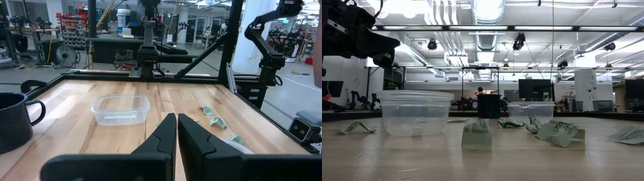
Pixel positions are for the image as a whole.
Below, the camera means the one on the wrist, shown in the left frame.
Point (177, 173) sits 0.28 m from the camera.
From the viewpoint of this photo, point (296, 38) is 3.96 m away.
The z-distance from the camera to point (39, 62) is 3.09 m.
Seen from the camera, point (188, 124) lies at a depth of 0.09 m.
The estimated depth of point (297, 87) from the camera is 2.99 m.
